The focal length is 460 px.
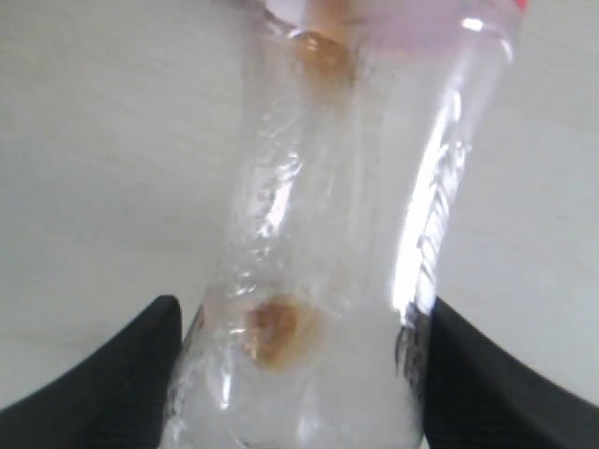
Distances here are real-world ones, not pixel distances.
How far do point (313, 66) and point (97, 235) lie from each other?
0.081 m

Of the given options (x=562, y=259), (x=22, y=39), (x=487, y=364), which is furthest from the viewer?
(x=562, y=259)

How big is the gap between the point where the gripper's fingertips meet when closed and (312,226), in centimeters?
3.4

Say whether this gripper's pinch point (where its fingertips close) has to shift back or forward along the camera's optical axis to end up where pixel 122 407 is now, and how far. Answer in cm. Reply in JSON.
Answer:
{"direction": "back", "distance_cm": 4.2}

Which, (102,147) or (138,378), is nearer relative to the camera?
(138,378)

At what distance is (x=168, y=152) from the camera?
13.7 centimetres

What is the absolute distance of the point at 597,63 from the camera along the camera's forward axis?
14.8 cm

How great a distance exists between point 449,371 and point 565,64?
109mm

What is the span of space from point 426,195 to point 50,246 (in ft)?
0.377

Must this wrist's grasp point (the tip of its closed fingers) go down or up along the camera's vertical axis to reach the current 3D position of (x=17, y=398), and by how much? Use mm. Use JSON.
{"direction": "down", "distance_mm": 26}

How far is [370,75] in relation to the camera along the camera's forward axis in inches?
5.52

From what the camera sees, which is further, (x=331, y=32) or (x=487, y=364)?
(x=331, y=32)

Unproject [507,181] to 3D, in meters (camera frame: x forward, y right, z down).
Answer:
(0.150, 0.068, -0.008)

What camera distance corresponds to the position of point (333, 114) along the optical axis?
0.139 metres

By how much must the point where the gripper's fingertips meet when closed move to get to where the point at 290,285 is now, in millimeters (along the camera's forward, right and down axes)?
(24, -2, -7)

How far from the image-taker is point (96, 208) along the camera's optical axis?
0.137 m

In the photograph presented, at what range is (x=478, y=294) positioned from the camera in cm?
15.5

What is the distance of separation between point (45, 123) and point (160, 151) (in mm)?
32

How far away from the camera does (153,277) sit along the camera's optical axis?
0.141 m

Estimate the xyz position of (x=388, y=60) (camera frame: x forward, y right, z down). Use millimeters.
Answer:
(140, 27, -44)

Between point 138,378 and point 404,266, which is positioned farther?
point 404,266

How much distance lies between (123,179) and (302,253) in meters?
0.058

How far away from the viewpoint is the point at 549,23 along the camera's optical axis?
0.473 ft

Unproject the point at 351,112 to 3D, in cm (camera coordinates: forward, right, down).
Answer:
(14.0, 1.6, -2.8)

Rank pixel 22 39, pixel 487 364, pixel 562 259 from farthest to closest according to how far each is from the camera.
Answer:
1. pixel 562 259
2. pixel 22 39
3. pixel 487 364

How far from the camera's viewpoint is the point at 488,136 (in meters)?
0.147

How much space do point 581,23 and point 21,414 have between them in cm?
17.4
